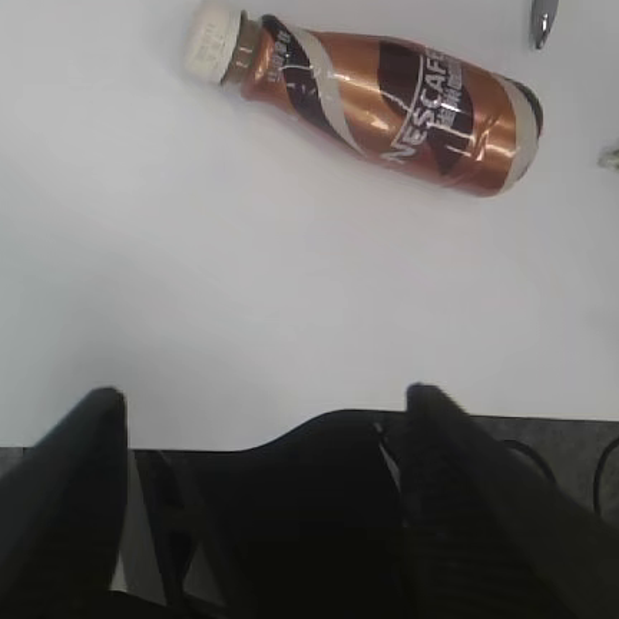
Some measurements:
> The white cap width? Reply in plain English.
In reality, the white cap is 0.020m wide.
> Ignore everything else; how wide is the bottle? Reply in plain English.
For the bottle, the width is 0.049m.
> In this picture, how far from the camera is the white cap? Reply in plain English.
In camera coordinates, the white cap has a depth of 0.295m.
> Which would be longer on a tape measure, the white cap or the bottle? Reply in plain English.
Looking at the white cap and the bottle, the one that is larger in reality is the bottle.
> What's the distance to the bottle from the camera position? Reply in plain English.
From where the picture was taken, the bottle is about 0.306m away.
